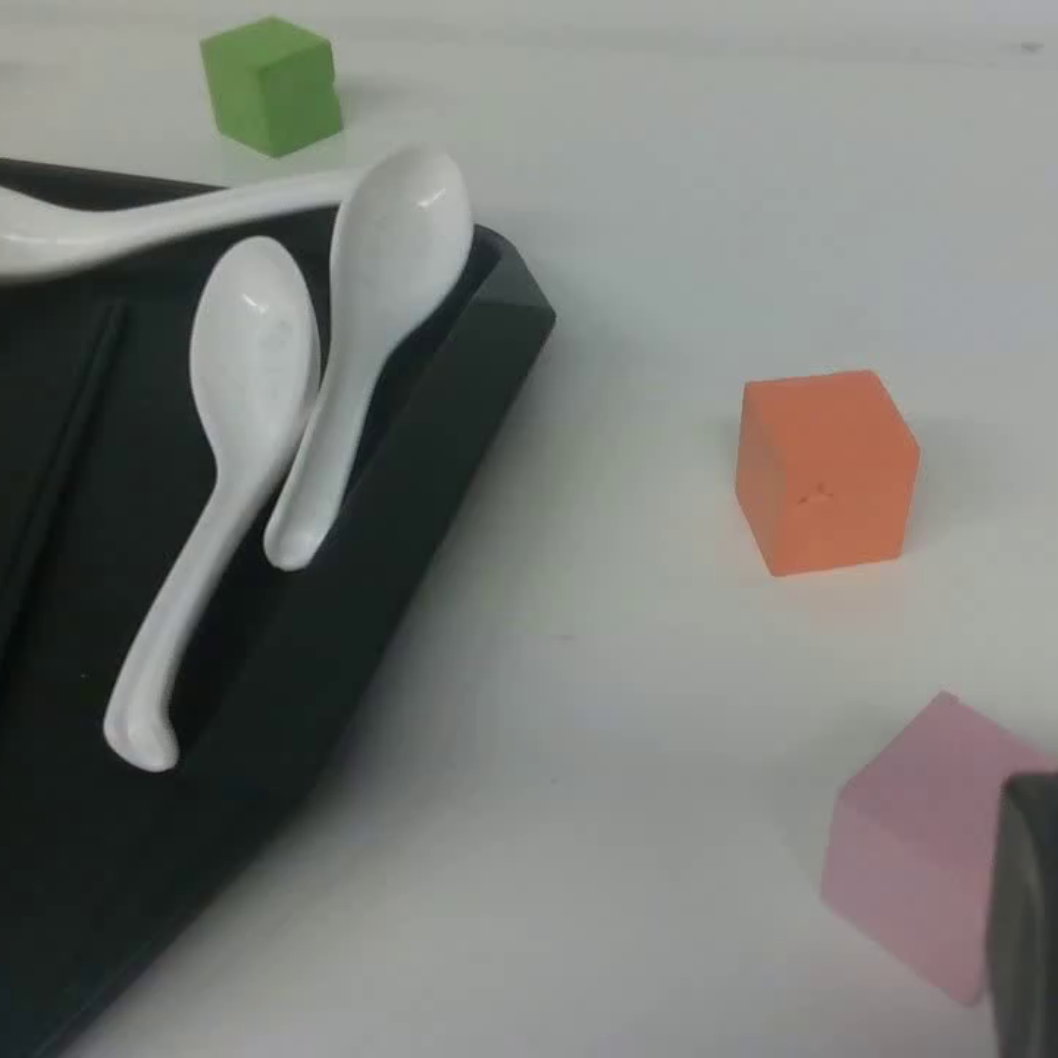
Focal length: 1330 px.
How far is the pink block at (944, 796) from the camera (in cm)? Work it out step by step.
Physical size ~ 4.8 cm
Endpoints: (891, 950), (974, 712)
Apparent size = sqrt((974 - 891)**2 + (950 - 712)**2) = 252 px
Depth = focal length * physical size / apparent size = 1330 * 4.8 / 252 = 25.3 cm
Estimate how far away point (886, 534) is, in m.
0.333
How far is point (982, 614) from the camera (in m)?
0.327
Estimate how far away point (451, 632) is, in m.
0.322
